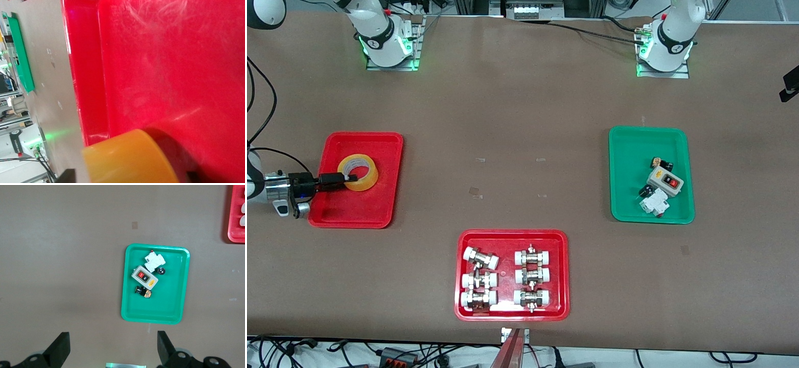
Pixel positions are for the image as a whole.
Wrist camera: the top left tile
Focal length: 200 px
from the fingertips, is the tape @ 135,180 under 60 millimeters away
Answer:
Yep
